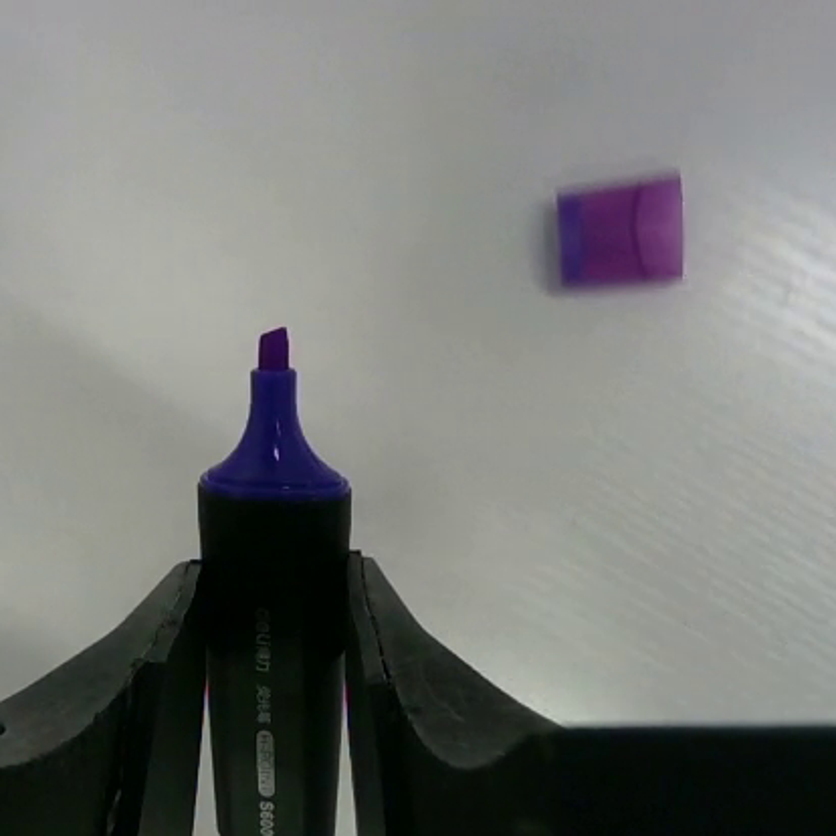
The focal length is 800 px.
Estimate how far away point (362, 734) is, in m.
0.093
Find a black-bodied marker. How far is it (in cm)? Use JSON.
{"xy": [271, 673], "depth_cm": 13.6}
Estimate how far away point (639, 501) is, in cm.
21.5
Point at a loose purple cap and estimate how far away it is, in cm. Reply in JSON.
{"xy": [618, 233], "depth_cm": 19.8}
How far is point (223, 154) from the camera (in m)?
0.246
